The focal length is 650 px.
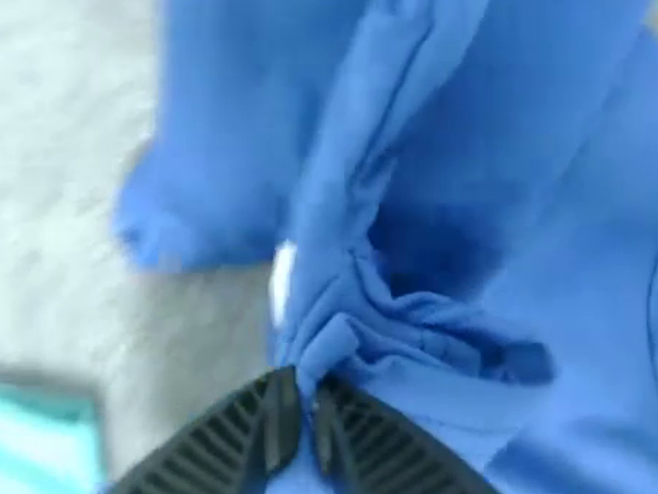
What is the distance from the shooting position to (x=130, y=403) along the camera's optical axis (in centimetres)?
23.5

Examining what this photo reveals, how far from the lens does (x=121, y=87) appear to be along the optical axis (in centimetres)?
20.9

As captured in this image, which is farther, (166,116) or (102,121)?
(102,121)

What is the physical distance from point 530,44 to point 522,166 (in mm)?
30

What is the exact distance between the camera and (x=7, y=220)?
0.229 meters

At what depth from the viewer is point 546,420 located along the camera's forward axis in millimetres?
188

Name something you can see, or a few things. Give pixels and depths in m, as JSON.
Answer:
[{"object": "blue shirt", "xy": [461, 202], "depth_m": 0.175}]

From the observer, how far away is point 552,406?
187mm

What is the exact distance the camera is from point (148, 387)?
0.232 metres

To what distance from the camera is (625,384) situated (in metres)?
0.182

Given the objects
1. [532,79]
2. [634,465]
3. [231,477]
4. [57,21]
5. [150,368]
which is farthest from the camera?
[150,368]

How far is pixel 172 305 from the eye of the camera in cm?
22.3

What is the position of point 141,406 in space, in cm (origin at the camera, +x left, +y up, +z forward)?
(6.7, -5.7, 23.4)

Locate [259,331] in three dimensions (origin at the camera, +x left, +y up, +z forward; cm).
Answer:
(2.3, -2.8, 21.8)

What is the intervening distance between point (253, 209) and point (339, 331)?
0.203 feet

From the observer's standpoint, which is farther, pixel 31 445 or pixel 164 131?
pixel 31 445

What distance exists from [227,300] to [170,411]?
49 millimetres

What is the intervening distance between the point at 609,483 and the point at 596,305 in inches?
2.07
